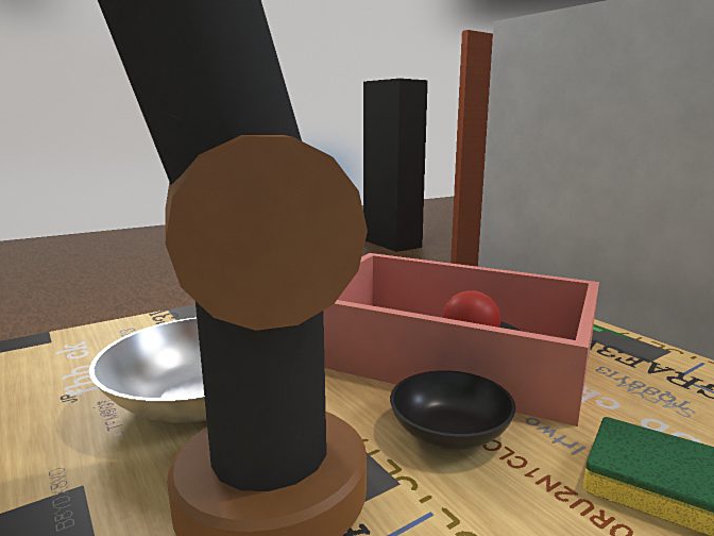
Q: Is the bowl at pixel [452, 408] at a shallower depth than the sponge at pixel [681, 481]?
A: nope
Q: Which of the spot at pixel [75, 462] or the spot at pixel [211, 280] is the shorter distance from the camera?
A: the spot at pixel [211, 280]
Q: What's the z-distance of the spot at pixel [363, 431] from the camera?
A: 43.8 centimetres
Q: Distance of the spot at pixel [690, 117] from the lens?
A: 67.2 centimetres
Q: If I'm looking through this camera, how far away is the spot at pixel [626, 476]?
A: 33.9 centimetres
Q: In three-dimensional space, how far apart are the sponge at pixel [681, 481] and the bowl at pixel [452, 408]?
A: 18.5 centimetres
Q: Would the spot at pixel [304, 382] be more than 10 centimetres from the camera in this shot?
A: yep
